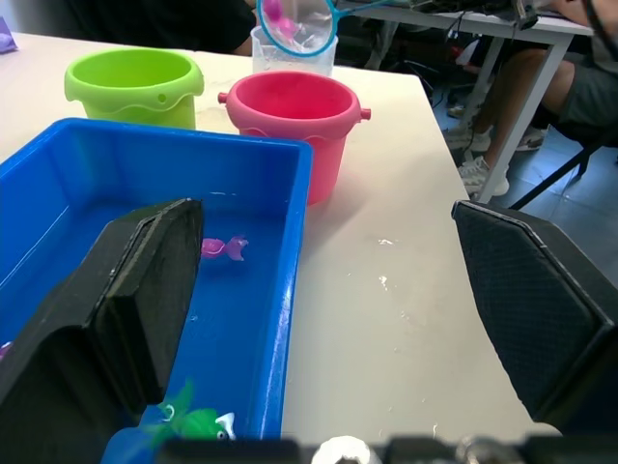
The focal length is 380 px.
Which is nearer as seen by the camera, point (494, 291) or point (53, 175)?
point (494, 291)

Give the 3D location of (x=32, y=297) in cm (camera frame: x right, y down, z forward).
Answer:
(-17.3, 4.2, 23.4)

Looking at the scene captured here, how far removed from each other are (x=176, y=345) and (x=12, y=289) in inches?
8.90

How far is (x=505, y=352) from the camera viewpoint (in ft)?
0.249

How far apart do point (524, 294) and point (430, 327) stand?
19.8 cm

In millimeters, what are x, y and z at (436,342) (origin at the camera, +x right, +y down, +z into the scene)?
(85, 73, 244)

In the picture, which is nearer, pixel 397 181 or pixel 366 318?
pixel 366 318

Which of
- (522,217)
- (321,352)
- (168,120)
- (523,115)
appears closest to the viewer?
(522,217)

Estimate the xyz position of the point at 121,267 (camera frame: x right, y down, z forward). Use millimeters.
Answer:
(-30, 6, 60)

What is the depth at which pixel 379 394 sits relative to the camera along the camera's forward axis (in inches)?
8.36

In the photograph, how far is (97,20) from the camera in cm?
87.2

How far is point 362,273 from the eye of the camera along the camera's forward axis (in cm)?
29.0

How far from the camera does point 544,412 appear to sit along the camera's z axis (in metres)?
0.066

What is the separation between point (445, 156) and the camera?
442 millimetres

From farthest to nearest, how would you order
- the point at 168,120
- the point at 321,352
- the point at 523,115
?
the point at 523,115 → the point at 168,120 → the point at 321,352

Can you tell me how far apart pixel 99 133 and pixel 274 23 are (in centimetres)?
23.3

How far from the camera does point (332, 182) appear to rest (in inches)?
13.49

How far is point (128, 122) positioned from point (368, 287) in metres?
0.232

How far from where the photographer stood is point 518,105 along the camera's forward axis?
1206 millimetres

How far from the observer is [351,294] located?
272 millimetres

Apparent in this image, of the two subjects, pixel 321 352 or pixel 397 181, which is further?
pixel 397 181

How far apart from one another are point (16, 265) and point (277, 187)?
18.0cm

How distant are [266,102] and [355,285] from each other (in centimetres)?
18.9
